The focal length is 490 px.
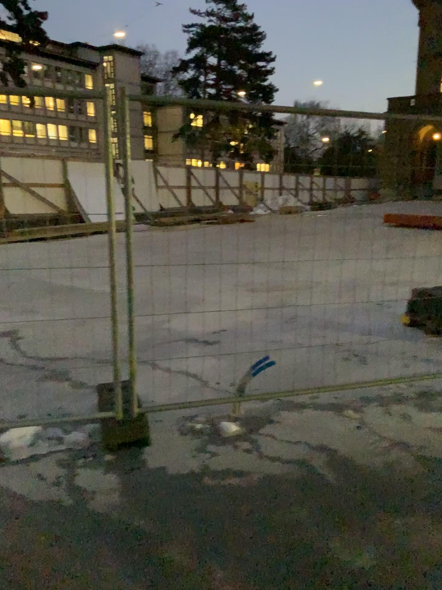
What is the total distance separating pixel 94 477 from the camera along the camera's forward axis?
100 inches

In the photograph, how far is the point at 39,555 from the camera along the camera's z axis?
201 centimetres

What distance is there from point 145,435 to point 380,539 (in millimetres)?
1417

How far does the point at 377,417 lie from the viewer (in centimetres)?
328

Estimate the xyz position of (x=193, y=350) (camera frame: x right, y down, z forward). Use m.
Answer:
(-0.24, 0.56, 4.39)

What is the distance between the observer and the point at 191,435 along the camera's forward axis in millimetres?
2980

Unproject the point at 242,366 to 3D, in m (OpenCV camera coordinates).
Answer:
(0.18, 0.65, 4.08)

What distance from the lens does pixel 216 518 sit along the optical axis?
227 centimetres

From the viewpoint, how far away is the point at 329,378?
3.89 meters

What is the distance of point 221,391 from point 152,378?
56cm

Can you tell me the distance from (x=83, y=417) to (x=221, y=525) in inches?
48.2

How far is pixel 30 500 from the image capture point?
92.6 inches

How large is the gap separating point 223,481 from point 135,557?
2.13ft

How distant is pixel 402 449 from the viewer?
289 centimetres

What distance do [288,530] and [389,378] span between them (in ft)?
6.63

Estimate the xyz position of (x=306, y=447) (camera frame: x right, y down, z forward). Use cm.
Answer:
(51, 94, 289)

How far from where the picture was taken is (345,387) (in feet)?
12.2
